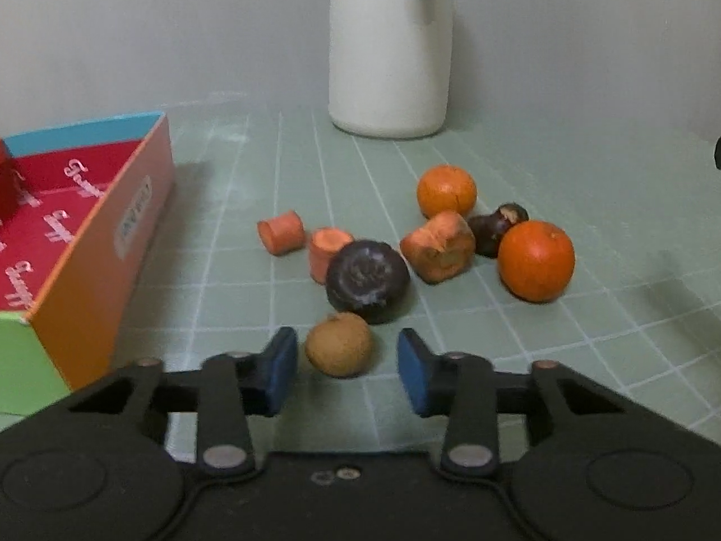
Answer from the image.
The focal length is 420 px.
Moving the small dark fruit at (x=496, y=224) away from the photo's centre by pushing: which side is the pusher on, right or left? Format: JSON
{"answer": "left"}
Would a right-to-left scan of this photo reach the small dark fruit at (x=496, y=224) before the dark purple fruit at (x=368, y=273)? Format: JSON
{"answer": "yes"}
